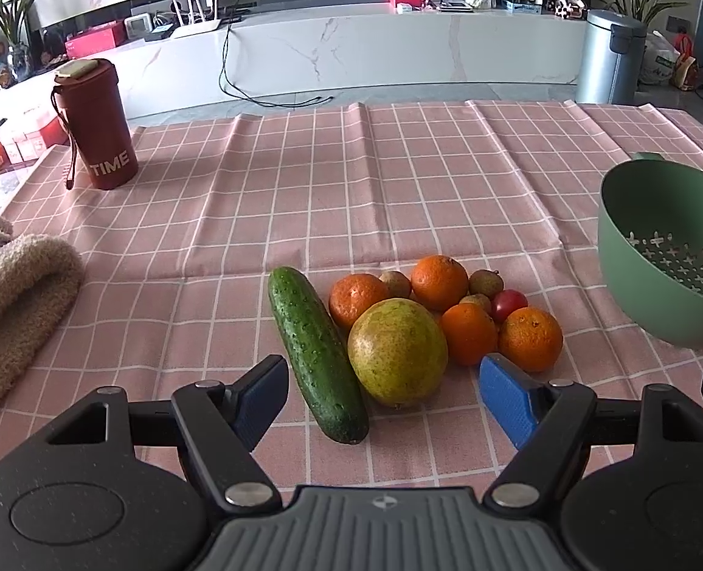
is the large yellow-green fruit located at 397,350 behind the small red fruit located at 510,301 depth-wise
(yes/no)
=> no
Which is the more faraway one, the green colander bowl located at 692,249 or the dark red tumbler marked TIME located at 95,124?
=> dark red tumbler marked TIME
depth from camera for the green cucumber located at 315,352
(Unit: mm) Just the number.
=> 289
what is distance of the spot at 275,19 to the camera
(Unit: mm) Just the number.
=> 1534
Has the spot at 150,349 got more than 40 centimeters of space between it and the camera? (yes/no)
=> no
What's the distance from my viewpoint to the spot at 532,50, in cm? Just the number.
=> 161.0
